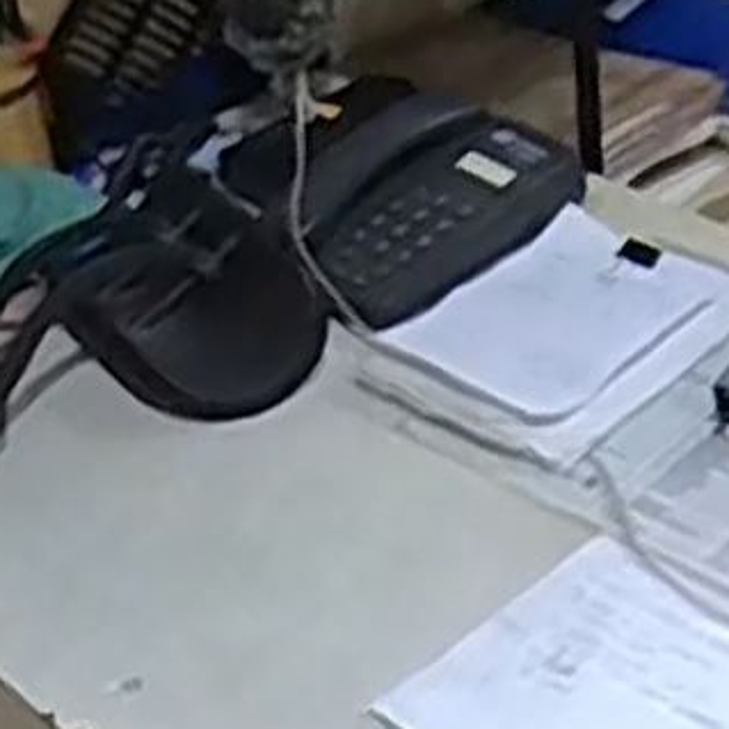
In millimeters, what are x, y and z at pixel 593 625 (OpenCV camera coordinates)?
(123, 140, 939)

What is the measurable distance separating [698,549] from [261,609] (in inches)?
9.74

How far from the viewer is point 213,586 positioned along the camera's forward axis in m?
1.010

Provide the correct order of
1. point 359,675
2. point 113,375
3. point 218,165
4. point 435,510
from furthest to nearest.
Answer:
1. point 218,165
2. point 113,375
3. point 435,510
4. point 359,675

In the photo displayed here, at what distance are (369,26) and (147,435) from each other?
2.316ft

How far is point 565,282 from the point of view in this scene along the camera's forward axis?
3.781 ft

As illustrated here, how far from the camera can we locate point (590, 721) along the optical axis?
0.884 m

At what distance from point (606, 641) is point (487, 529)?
117 mm

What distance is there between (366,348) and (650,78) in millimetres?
564

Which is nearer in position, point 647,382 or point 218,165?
point 647,382

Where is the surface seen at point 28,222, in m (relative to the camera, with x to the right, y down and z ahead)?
(-0.236, -0.100, 1.238)

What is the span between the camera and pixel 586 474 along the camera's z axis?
1.044 m

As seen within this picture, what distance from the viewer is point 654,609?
0.942 metres

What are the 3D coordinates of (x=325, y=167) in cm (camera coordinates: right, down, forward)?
(-2.8, -14.4, 127.9)

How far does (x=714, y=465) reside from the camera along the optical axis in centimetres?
101.3

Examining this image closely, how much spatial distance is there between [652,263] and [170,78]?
1.430 feet

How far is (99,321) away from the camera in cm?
114.8

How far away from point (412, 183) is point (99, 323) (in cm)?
24.9

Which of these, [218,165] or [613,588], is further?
[218,165]

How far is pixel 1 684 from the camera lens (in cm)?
96.1

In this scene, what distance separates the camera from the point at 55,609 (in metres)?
0.996

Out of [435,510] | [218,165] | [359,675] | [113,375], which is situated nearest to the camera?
[359,675]

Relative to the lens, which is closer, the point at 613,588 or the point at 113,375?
the point at 613,588
